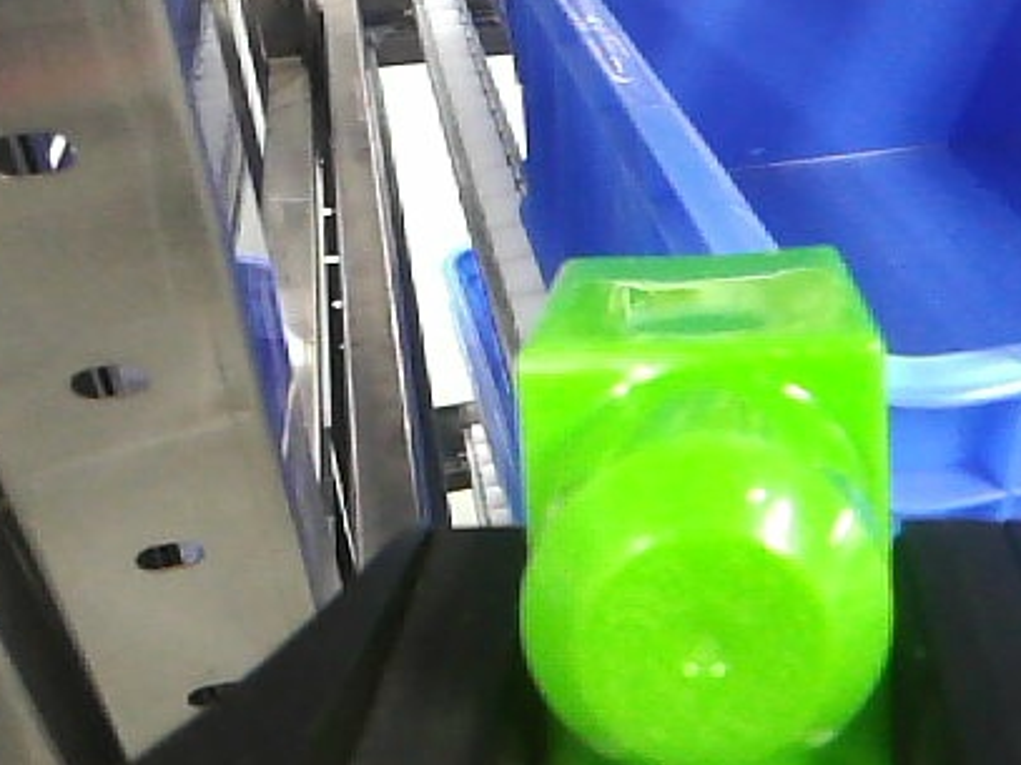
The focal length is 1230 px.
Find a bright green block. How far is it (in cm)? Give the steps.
Location: (701, 395)
Endpoints: (531, 513), (887, 509)
Apparent size = √((887 − 531)² + (513 − 509)²) = 356 px
Physical size ≈ 2.7 cm
Distance from the camera = focal length × physical size / apparent size = 1230 × 2.7 / 356 = 9.3 cm
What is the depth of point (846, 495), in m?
0.090
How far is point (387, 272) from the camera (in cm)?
60.9
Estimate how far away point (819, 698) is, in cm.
8.8
